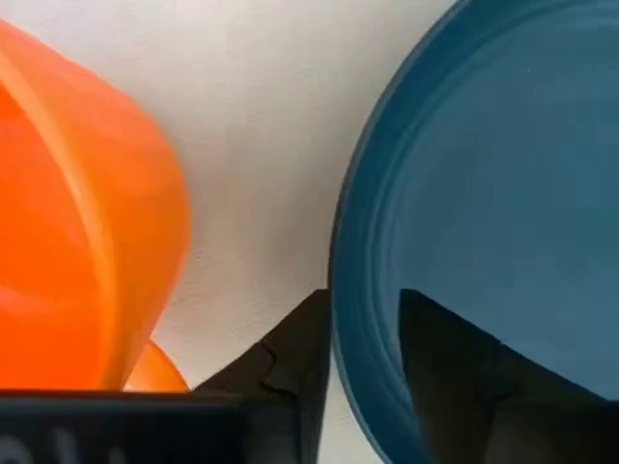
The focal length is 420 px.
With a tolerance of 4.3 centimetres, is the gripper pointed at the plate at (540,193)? No.
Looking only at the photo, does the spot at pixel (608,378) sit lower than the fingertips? Yes.
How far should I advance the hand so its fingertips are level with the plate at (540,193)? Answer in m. Roughly 0.029 metres.
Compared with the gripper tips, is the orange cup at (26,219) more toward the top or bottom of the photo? Top.
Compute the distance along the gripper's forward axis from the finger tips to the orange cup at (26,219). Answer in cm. Roughly 2.3 centimetres.
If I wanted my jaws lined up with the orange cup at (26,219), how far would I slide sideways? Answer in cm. 9.7 centimetres left.
